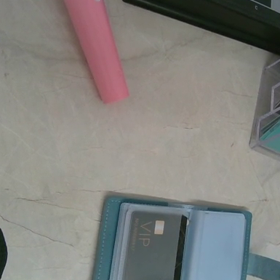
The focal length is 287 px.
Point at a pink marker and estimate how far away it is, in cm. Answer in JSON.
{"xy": [92, 30], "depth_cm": 20.6}
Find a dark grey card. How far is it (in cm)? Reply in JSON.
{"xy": [148, 262], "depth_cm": 23.0}
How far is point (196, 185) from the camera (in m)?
0.27
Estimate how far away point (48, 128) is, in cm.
21.2
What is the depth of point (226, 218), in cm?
26.9
